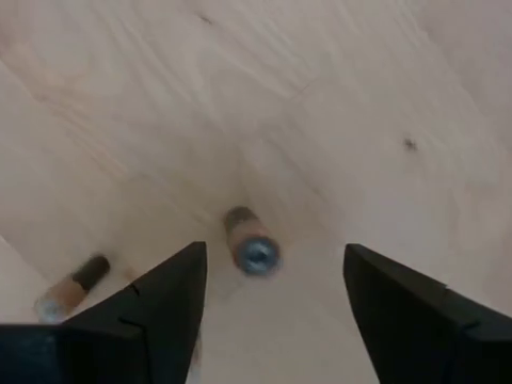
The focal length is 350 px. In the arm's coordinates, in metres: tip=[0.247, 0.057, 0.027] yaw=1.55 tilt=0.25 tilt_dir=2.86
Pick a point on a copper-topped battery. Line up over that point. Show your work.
Copper-topped battery: at (258, 240)
Spot straight below the gripper: (269, 236)
Offset right in the picture ~ -0.004 m
Offset up in the picture ~ 0.000 m
Picture right, in the arm's axes = (cos(yaw), sin(yaw)) = (cos(1.55), sin(1.55)) = (0.021, 1.000)
Picture up, in the arm's axes = (-sin(yaw), cos(yaw)) = (-1.000, 0.021)
Move = offset right * picture right + offset up * picture up = -0.004 * (0.021, 1.000) + 0.000 * (-1.000, 0.021) = (0.000, -0.004) m
Target = tip + move = (0.247, 0.057) + (0.000, -0.004) = (0.247, 0.053) m
Distance to move = sqrt(0.000**2 + (-0.004)**2) = 0.004 m
Lined up before the move (within 0.02 m)? 0.004 < 0.02, so yes
